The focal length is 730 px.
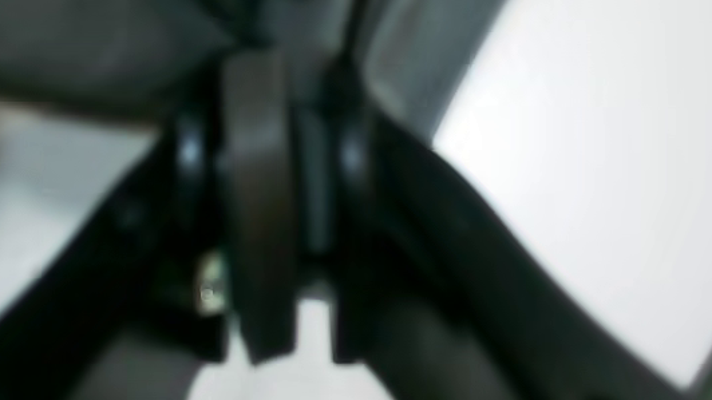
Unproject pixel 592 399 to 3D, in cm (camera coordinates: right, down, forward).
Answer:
(1.8, 1.6, 6.0)

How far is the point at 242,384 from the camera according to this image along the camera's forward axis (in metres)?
0.142

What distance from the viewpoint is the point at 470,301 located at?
7.1cm

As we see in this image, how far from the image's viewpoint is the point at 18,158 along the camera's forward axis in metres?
0.105

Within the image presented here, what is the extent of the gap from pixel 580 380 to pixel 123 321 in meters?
0.040

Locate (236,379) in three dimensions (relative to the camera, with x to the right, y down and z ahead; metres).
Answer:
(-0.023, 0.034, 0.141)

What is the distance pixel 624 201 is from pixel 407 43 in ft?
0.249

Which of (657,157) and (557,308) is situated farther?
(657,157)

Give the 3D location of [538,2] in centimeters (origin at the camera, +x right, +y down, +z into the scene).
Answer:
(3.3, -3.6, 13.5)

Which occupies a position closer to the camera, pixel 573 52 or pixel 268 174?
pixel 268 174

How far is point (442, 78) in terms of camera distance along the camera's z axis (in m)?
0.126

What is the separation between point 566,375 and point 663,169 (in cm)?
12.3

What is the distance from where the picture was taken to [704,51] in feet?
0.532

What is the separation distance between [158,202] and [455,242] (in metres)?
0.034

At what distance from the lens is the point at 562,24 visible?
0.141 m

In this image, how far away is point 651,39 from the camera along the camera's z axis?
6.03 inches

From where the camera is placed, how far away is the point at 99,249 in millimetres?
75

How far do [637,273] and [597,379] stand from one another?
129 millimetres

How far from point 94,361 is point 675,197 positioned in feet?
0.497

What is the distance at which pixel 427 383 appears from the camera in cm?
8.1
